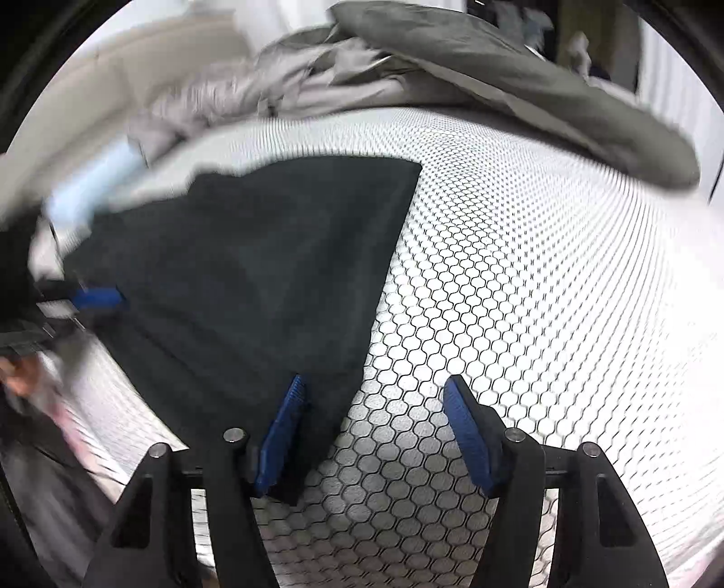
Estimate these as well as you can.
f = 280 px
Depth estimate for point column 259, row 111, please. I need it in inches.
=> Depth: 25.9 in.
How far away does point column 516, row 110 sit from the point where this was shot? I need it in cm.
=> Its depth is about 37.6 cm.
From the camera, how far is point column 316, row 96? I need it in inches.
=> Approximately 22.6 in.
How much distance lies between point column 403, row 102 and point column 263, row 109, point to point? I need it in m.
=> Looks like 0.425 m.
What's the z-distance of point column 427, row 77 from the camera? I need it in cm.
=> I'd estimate 49.8 cm.
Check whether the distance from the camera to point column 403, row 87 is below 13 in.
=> No
